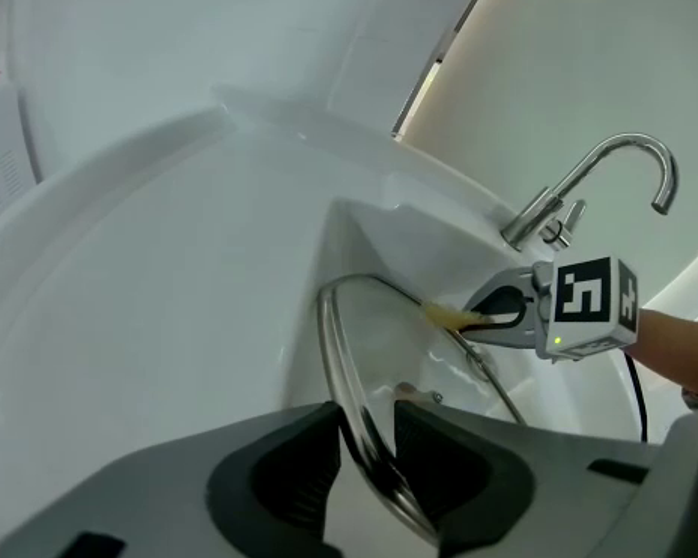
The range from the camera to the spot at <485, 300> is 255 millimetres.
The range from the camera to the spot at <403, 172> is 309 millimetres.
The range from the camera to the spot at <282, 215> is 180 millimetres.
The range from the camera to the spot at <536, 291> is 194 millimetres.
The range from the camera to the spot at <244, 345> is 104 millimetres.
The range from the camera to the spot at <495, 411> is 248 millimetres.
